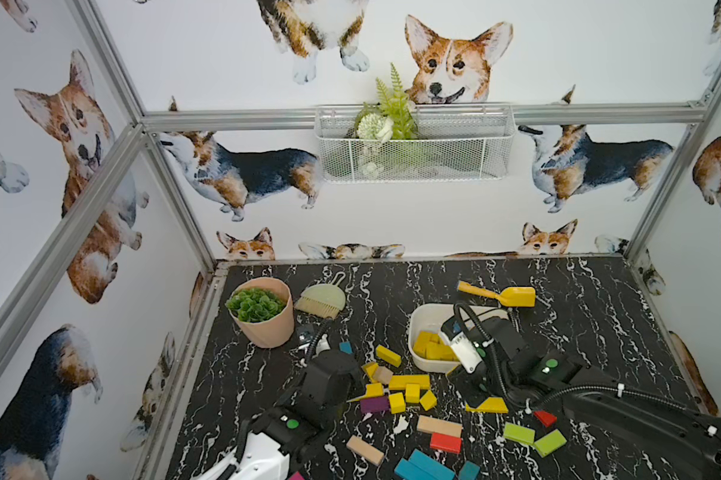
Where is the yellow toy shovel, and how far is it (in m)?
(512, 296), 1.153 m
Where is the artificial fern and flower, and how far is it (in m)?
(385, 131), 0.828 m
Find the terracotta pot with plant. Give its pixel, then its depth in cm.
(263, 308), 97.5 cm
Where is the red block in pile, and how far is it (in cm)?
(439, 440), 90.4 cm
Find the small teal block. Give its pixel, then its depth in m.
(469, 472), 0.857 m
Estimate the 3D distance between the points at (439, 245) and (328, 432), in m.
0.75
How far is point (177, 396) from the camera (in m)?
1.00
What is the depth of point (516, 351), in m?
0.64
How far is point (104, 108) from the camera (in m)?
0.85
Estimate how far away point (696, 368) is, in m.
1.04
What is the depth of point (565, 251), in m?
1.29
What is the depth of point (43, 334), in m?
0.68
